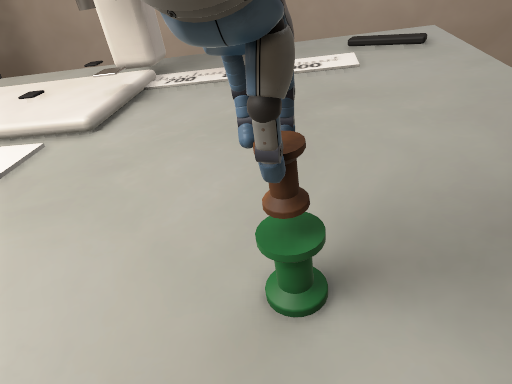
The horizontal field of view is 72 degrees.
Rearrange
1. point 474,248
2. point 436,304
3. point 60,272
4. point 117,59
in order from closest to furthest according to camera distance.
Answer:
point 436,304 < point 474,248 < point 60,272 < point 117,59

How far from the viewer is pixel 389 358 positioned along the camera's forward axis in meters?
0.256

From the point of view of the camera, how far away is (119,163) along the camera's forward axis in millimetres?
606

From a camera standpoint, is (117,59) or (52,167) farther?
(117,59)

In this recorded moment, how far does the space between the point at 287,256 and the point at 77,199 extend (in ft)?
1.269

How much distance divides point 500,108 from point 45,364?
696 millimetres

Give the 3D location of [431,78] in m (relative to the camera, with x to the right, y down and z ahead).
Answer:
(0.368, -0.238, 0.746)

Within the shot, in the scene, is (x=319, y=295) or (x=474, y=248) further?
(x=474, y=248)

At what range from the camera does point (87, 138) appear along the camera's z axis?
2.401 ft

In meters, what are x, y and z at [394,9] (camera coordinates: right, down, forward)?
(0.811, -1.069, 2.081)

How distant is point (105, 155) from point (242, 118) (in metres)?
0.462

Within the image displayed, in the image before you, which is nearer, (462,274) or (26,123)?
(462,274)

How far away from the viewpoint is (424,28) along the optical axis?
1163mm

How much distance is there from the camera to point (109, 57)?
2.450 meters

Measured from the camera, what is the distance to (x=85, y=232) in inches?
17.53

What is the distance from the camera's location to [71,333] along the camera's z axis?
0.315 metres

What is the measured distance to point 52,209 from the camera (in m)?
0.505

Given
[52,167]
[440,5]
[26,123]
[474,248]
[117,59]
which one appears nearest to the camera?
[474,248]

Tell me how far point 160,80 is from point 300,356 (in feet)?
3.090

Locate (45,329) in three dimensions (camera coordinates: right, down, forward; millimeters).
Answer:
(-191, 125, 323)

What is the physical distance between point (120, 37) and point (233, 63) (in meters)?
0.980

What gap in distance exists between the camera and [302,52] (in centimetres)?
111.8

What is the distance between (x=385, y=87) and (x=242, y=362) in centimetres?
64.7
